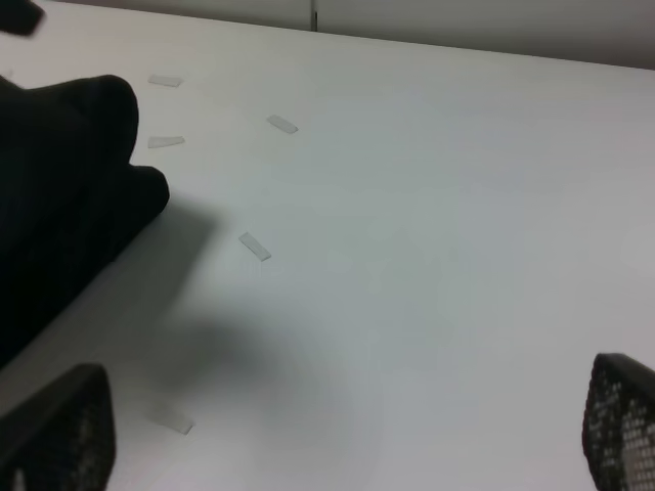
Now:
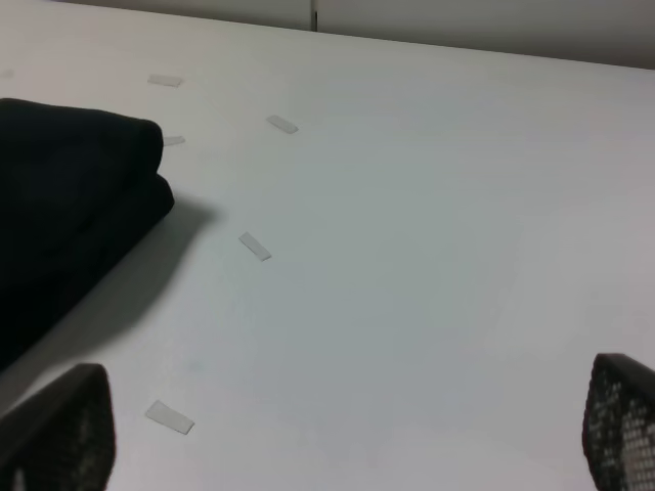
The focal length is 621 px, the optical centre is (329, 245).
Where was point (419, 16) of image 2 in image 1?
[418, 16]
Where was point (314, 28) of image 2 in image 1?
[314, 28]
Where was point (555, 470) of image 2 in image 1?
[555, 469]
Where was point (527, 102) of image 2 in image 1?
[527, 103]
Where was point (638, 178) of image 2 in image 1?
[637, 178]
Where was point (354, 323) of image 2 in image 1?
[354, 323]
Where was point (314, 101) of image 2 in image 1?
[314, 101]
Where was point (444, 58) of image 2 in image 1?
[444, 58]
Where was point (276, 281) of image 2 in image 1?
[277, 281]
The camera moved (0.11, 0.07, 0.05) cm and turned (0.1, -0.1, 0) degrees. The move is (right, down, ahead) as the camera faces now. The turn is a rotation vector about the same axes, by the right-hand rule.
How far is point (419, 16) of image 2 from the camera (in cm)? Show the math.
Same point in image 1: (418, 16)
Lens distortion: small
Corrected for the turn = (418, 16) rotated by (-0.1, 0.1, 0) degrees = (419, 17)
Disparity in y = 17 - 16 = 1 px, too small to triangulate
Estimated depth ≈ 67.3 cm
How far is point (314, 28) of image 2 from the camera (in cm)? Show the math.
Same point in image 1: (314, 28)
Lens distortion: small
Corrected for the turn = (314, 28) rotated by (-0.1, 0.1, 0) degrees = (315, 29)
Disparity in x = 315 - 314 = 1 px, too small to triangulate
Estimated depth ≈ 70.0 cm
